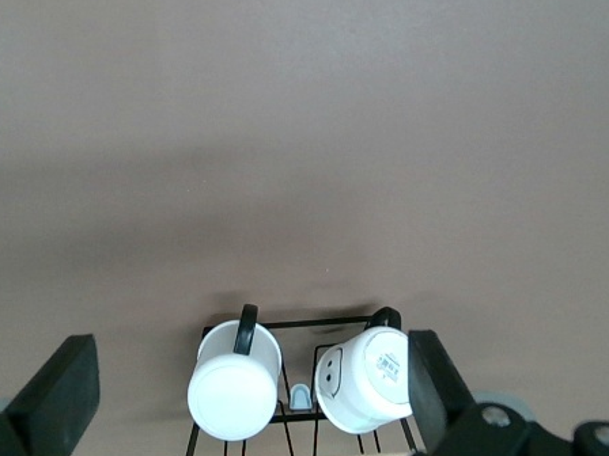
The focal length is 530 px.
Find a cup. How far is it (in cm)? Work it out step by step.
Pixel: (233, 386)
Opposite edges: (197, 362), (277, 382)
Size in pixels = √((277 − 197)² + (382 − 362)²) = 82 px
Actual size ≈ 8.2 cm
Depth = focal length × actual size ÷ size in pixels = 530 × 8.2 ÷ 82 = 53.0 cm
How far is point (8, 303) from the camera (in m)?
0.647
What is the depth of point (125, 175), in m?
0.623
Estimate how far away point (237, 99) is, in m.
0.610
